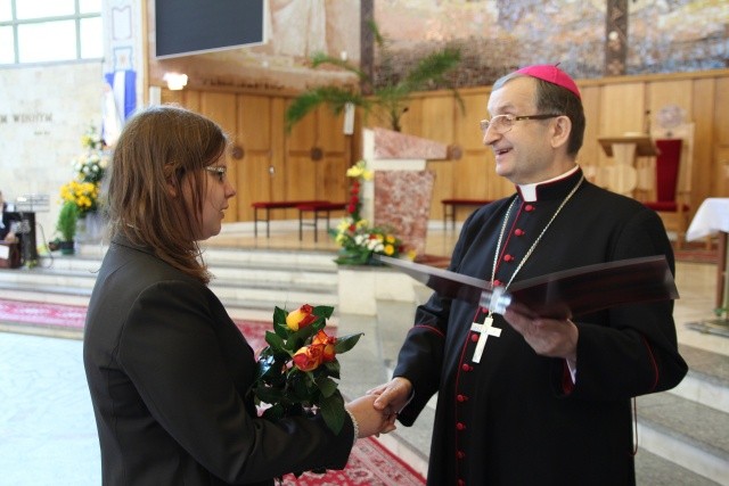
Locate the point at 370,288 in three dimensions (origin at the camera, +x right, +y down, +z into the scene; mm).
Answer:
(65, 471, 6938)

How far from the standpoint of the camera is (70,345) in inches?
265

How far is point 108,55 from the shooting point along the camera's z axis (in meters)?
11.0

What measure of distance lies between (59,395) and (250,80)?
755cm

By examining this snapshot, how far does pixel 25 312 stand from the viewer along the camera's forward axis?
7.93 metres

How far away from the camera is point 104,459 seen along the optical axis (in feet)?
4.61

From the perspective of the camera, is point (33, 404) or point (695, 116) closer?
point (33, 404)

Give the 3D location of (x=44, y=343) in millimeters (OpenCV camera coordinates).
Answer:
(-3243, 1017, 6809)

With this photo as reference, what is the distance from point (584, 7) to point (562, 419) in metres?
10.3

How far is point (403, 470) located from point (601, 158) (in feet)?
26.0

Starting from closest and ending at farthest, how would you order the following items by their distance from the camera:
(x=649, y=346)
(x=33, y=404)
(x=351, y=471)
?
(x=649, y=346), (x=351, y=471), (x=33, y=404)

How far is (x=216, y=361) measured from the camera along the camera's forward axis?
1.28 m

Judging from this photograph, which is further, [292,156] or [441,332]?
[292,156]

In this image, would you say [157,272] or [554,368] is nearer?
[157,272]

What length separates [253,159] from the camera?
11648 mm

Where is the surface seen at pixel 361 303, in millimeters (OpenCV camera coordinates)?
(-30, 629, 6984)

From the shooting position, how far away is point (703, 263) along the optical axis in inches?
303

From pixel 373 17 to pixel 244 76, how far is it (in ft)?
8.55

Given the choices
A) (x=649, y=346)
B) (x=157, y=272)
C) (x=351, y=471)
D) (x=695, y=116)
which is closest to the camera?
(x=157, y=272)

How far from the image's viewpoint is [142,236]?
134 cm

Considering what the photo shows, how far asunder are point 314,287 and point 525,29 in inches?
244

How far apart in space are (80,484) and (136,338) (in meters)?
2.83

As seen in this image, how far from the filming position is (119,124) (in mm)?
10812
